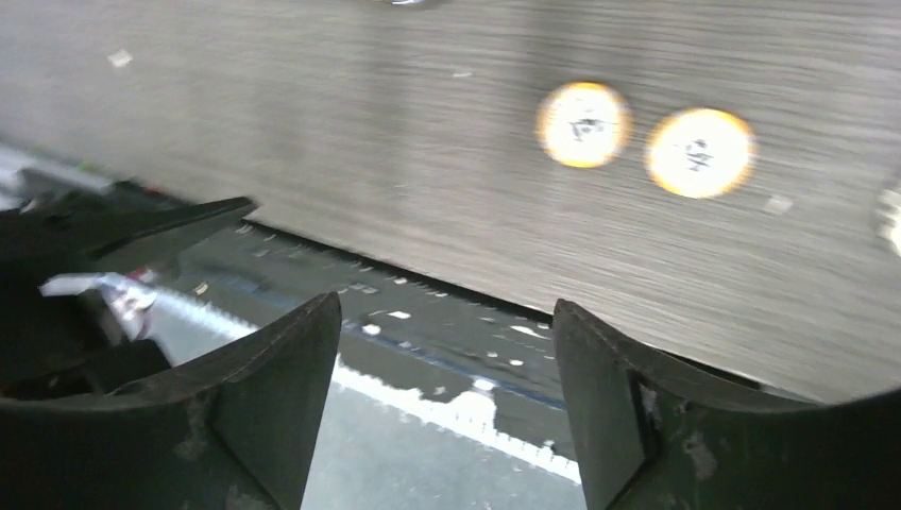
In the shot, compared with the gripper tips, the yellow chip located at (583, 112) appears higher.
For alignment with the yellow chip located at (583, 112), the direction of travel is right.
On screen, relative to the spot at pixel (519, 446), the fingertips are higher.
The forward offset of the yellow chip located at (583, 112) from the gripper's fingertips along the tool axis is 0.11 m.
